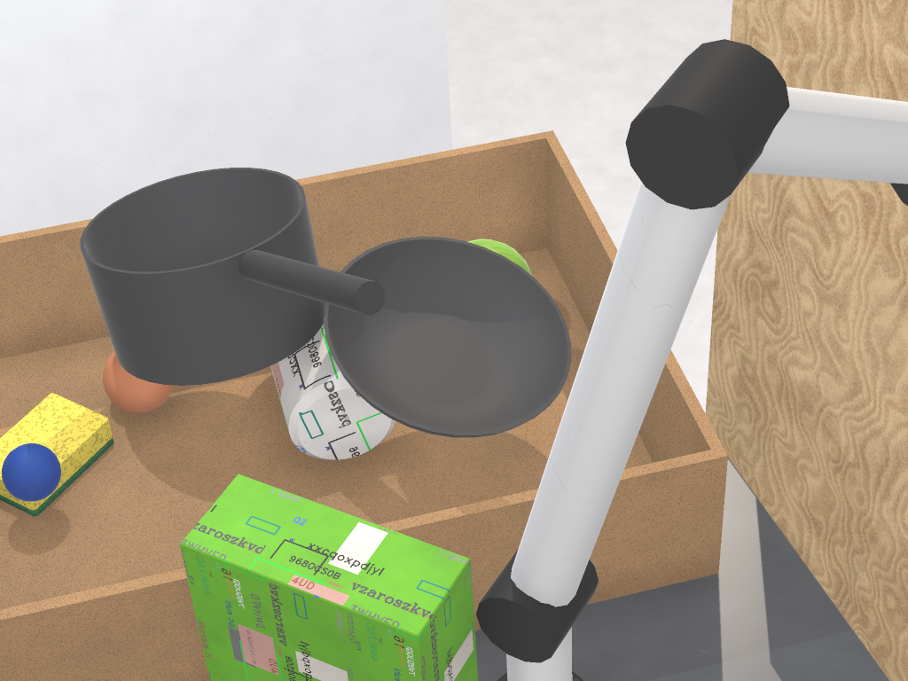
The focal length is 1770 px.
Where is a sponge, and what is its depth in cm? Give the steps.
Pixel: (63, 437)
Opposite edges: (18, 421), (74, 480)
Apparent size = sqrt((74 - 18)^2 + (480 - 421)^2) = 81 px
Real size ≈ 6.6 cm
Depth = focal length * real size / apparent size = 1770 * 6.6 / 81 = 144.2 cm
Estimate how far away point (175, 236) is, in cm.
140.4
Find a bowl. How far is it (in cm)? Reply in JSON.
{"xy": [451, 339], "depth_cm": 136.9}
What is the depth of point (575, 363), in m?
1.440
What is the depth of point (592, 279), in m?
1.419
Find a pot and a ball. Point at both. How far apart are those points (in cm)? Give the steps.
Pot: at (220, 296), depth ≈ 125.7 cm
Ball: at (31, 472), depth ≈ 128.5 cm
Offset across the image ≈ 18.9 cm
Depth offset = 128.5 - 125.7 = 2.8 cm
Total distance = sqrt(offset across the image^2 + depth offset^2) = sqrt(18.9^2 + 2.8^2) = 19.1 cm
